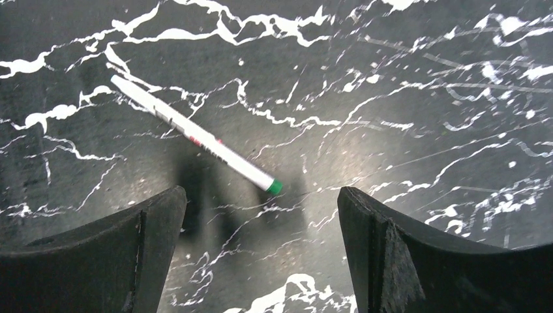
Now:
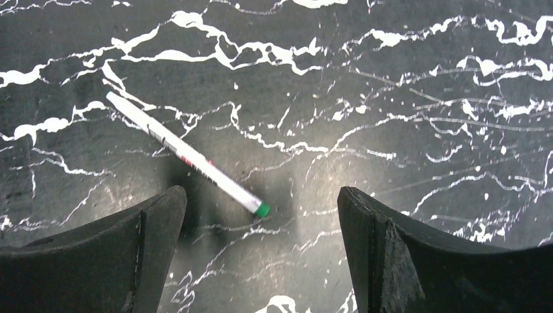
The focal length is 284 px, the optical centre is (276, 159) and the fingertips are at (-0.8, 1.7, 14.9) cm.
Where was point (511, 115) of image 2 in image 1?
[538, 76]
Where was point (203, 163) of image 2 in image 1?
[213, 142]
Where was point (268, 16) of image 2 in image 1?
out of view
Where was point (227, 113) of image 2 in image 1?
[233, 90]
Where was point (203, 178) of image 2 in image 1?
[213, 158]
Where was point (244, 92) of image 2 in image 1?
[249, 68]
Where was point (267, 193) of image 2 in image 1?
[280, 170]
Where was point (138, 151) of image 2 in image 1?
[147, 134]
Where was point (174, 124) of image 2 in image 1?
[180, 105]
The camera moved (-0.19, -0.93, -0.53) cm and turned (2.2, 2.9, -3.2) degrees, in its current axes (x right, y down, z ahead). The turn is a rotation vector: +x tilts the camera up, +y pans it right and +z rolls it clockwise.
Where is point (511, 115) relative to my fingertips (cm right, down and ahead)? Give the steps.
Match in image 1: (538, 76)
Lens distortion: small, but the point shifts too little to triangulate reliably
Depth by eye ≈ 26.8 cm
Right of the camera ≈ 22.5 cm
Down from the camera ≈ -4.2 cm
From the fingertips = (right, down, depth) - fingertips = (22.5, -4.2, 26.8) - (-0.8, 1.7, 14.9) = (23.3, -5.9, 11.9) cm
Between the fingers? no
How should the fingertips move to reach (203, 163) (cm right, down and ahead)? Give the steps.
Match in image 1: (213, 142)
Lens distortion: small
Corrected for the turn = (213, 142) rotated by (-2.2, -2.9, 3.2) degrees = (199, 149)
Disparity in y = 149 - 163 = -14 px
Pixels from centre = 149 - 159 = -10 px
Depth = (focal length · move down - pixels from centre · move ahead) / disparity = (284 · (-0.93) - (-10) · (-0.53)) / (-14) = (-264.12 - 5.3) / (-14) = -269.42 / (-14) = 19.2 cm
Right of the camera = (x - centre x) · depth / focal length = (203 - 276) · 19.2 / 284 = -4.9 cm
Down from the camera = (y - centre y) · depth / focal length = (163 - 159) · 19.2 / 284 = 0.3 cm
From the fingertips = (right, down, depth) - fingertips = (-4.9, 0.3, 19.2) - (-0.8, 1.7, 14.9) = (-4.1, -1.4, 4.3) cm
Between the fingers? no
